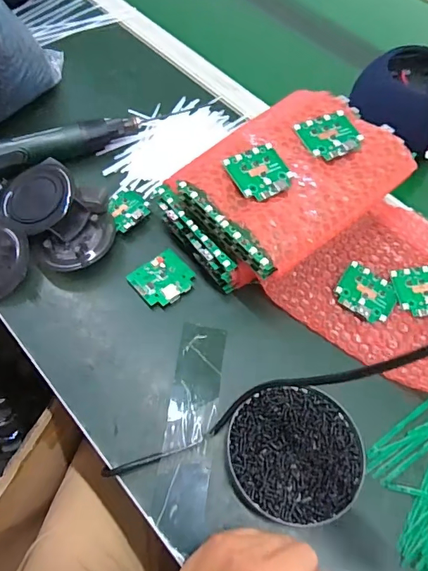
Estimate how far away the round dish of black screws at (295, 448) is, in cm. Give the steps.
Opposite edges: (294, 387), (294, 527)
Physical size ~ 12.1 cm
Size in pixels = 527 - 387 = 140 px
Focal length ~ 440 px
Depth = focal length * physical size / size in pixels = 440 * 12.1 / 140 = 38.0 cm
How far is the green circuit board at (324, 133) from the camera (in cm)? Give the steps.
Opposite edges: (303, 145), (355, 127)
Physical size ~ 5.6 cm
Size in pixels = sqrt((355 - 303)**2 + (145 - 127)**2) = 55 px
Depth = focal length * physical size / size in pixels = 440 * 5.6 / 55 = 44.8 cm
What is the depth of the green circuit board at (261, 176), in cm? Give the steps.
Opposite edges: (235, 185), (283, 160)
Physical size ~ 5.2 cm
Size in pixels = sqrt((283 - 235)**2 + (185 - 160)**2) = 54 px
Depth = focal length * physical size / size in pixels = 440 * 5.2 / 54 = 42.4 cm
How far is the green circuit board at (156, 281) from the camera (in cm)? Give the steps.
Opposite edges: (140, 296), (185, 263)
Physical size ~ 6.0 cm
Size in pixels = sqrt((185 - 140)**2 + (296 - 263)**2) = 56 px
Depth = focal length * physical size / size in pixels = 440 * 6.0 / 56 = 47.1 cm
